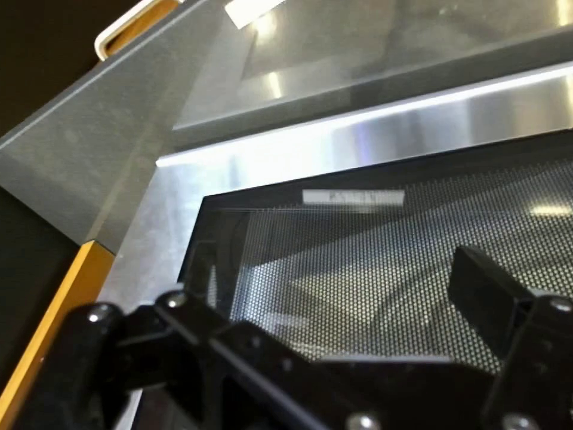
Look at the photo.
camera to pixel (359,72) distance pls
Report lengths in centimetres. 27 centimetres.
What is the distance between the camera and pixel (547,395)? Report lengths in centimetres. 8 centimetres.
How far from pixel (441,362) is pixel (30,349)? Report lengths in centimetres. 37 centimetres.
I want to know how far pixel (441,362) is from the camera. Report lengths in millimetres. 100 millimetres.
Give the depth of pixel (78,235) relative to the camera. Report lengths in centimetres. 43 centimetres.
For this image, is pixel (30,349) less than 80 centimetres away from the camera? Yes.
